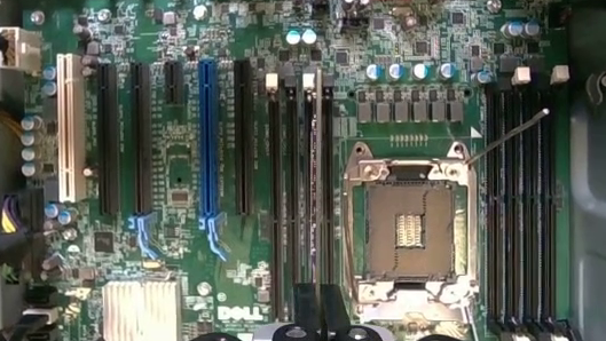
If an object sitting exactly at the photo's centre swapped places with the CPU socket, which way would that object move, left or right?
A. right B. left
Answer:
A. right
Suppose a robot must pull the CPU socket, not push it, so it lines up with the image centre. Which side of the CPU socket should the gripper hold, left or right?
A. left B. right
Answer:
A. left
